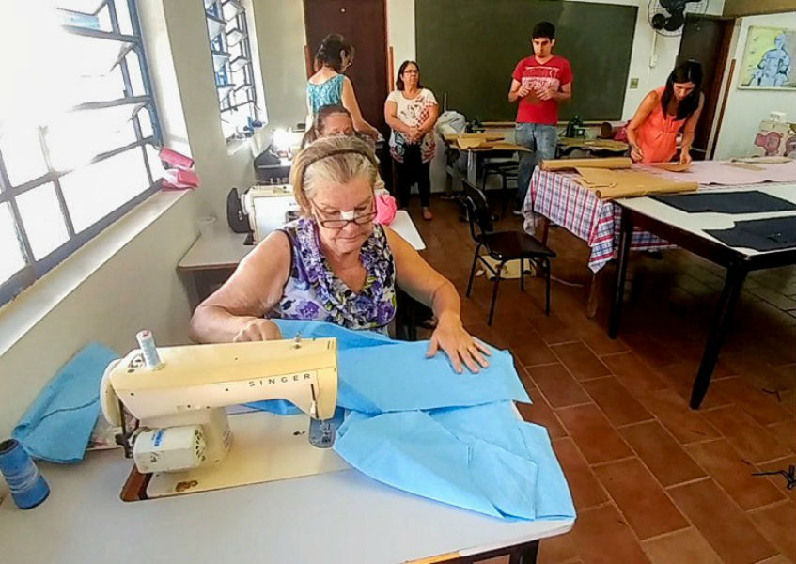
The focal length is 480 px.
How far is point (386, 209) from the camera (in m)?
2.229
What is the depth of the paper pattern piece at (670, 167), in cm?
306.1
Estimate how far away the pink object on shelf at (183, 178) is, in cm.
217.6
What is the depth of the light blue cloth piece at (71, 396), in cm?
99.8
